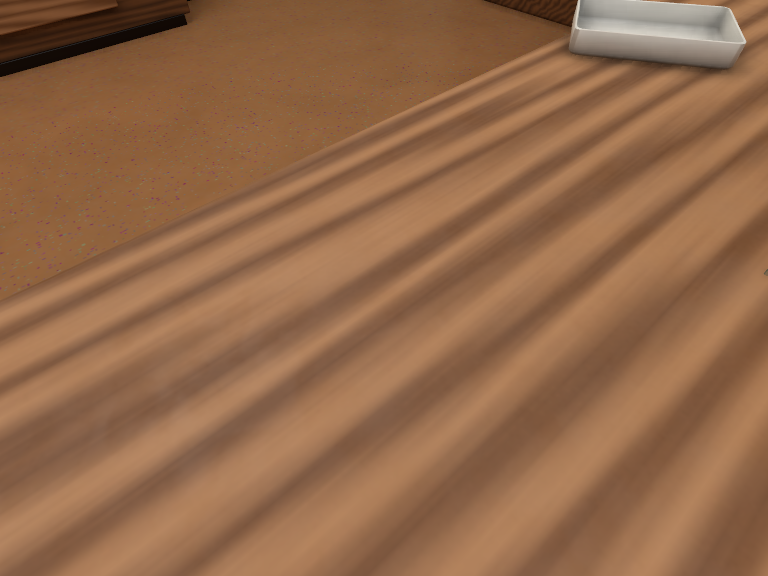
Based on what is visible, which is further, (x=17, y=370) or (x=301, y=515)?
(x=17, y=370)

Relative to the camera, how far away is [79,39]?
8.226 ft

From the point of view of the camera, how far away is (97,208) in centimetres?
162.2

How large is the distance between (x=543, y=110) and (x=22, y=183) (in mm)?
2027

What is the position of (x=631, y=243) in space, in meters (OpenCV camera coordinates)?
(0.183, -0.033, 0.331)

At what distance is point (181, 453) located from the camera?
9.30 inches

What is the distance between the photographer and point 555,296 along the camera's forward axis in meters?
0.300

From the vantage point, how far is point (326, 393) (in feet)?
0.844

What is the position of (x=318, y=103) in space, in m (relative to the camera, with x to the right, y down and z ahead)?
(-0.306, -0.862, 2.096)

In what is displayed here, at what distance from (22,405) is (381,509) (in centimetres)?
21.3

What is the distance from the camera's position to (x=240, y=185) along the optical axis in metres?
1.692

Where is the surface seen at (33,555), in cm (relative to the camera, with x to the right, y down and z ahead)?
(-16.2, 12.3, 20.7)

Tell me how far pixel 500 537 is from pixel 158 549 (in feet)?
0.518

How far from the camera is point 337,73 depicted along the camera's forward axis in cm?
230.0

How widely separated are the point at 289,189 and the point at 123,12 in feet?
9.844

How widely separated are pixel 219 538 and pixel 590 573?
16.8 centimetres

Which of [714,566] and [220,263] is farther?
[220,263]

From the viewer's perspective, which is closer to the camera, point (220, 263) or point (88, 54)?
point (220, 263)

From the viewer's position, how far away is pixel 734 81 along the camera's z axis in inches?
19.39

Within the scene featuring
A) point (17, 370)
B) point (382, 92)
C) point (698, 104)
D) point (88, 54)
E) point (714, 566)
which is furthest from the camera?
point (88, 54)

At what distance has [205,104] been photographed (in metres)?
2.117

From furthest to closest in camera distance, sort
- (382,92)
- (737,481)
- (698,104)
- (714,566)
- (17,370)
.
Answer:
(382,92) → (698,104) → (17,370) → (737,481) → (714,566)

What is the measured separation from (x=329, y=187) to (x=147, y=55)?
108.57 inches
